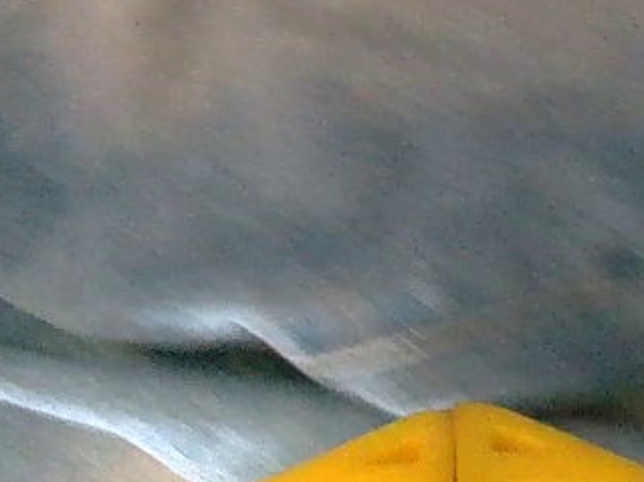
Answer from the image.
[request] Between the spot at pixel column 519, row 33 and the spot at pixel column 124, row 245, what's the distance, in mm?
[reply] 146 mm
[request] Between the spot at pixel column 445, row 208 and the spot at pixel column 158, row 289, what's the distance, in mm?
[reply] 99 mm
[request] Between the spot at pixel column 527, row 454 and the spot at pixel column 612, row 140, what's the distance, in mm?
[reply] 108 mm
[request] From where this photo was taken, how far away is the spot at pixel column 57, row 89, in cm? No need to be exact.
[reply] 29 cm
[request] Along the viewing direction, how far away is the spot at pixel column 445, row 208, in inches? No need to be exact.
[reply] 8 in
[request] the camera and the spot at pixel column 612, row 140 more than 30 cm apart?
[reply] no
